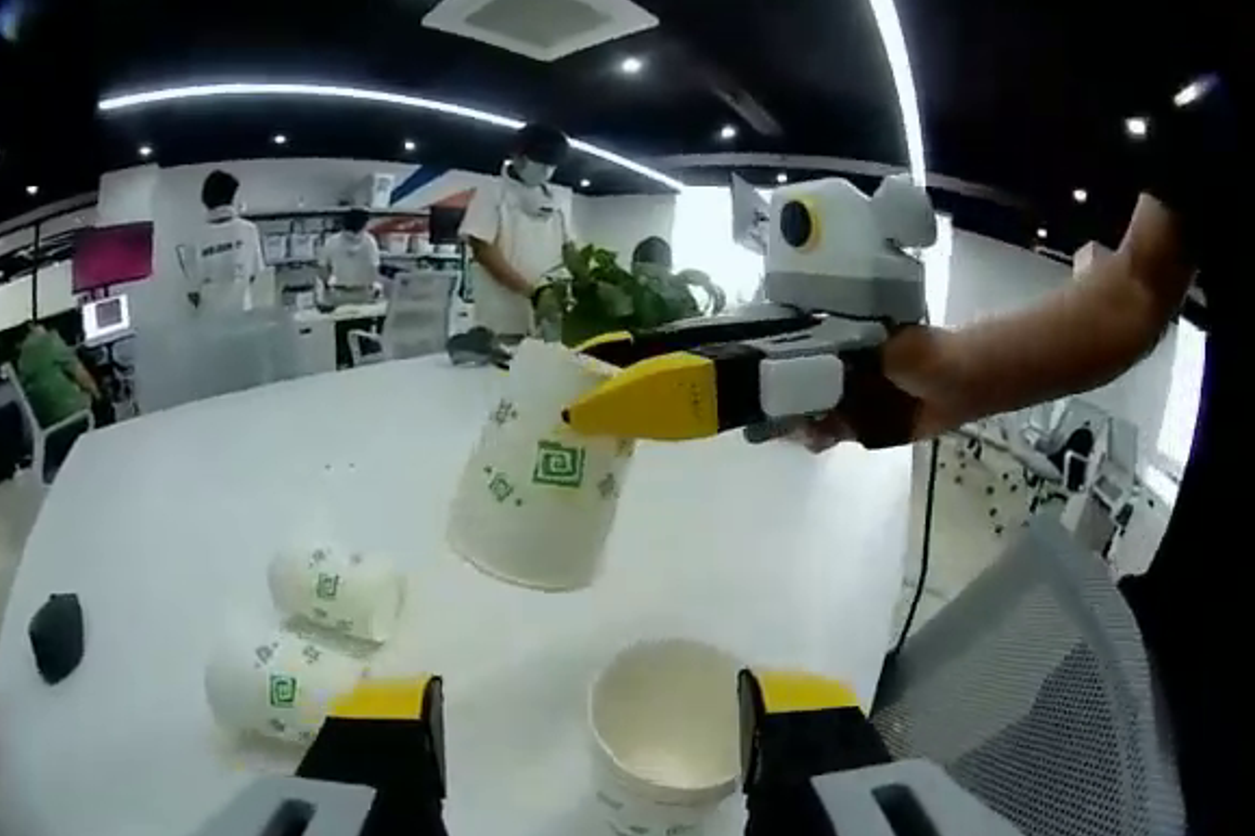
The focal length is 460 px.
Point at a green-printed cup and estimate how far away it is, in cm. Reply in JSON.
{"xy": [536, 484], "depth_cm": 15.9}
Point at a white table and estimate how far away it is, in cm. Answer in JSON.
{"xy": [211, 484], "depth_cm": 44.3}
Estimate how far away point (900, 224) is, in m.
0.148
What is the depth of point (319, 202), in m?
3.961
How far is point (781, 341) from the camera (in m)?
0.161
